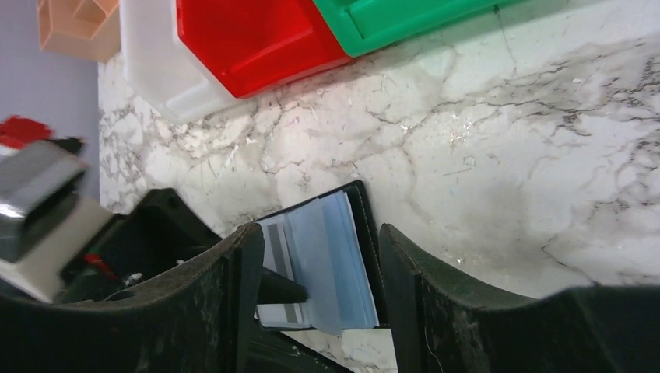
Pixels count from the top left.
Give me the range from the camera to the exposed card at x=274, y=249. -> 11.5 inches or so.
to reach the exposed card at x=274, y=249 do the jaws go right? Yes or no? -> No
